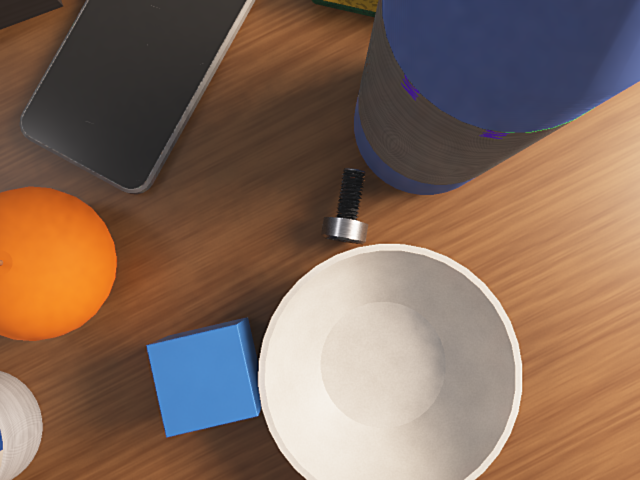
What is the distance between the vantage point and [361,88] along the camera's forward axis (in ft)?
0.875

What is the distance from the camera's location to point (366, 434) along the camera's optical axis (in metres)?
0.314

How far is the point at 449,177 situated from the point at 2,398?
9.13 inches

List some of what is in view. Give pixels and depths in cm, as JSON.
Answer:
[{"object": "cube", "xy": [206, 377], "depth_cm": 28.1}, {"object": "bowl", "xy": [390, 369], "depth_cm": 31.9}]

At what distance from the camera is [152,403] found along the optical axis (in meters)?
0.322

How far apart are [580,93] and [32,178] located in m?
0.281

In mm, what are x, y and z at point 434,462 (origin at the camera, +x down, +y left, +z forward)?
(107, -55, 300)

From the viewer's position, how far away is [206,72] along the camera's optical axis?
322mm

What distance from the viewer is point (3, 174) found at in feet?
1.074

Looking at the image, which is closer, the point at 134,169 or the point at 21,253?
the point at 21,253

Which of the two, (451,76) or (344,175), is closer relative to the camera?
(451,76)

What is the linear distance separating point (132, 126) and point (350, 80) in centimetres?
11.6

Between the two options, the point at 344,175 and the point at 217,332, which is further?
the point at 344,175

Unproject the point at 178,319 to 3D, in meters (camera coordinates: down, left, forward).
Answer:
(0.041, 0.073, 0.324)

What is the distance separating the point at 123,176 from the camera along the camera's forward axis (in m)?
0.319

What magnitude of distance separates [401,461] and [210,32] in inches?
9.32

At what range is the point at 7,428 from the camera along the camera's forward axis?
28.8 cm

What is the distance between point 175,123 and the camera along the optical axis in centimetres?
32.0
